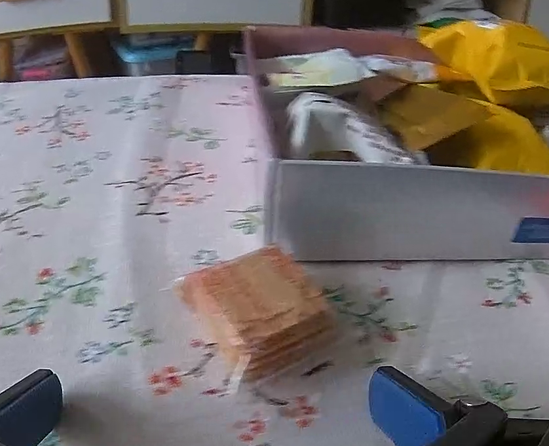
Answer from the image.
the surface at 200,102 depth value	0.32 meters
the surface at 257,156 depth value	0.26 meters
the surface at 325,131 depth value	0.20 meters
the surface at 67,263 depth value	0.19 meters
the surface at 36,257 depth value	0.19 meters
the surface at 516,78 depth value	0.21 meters
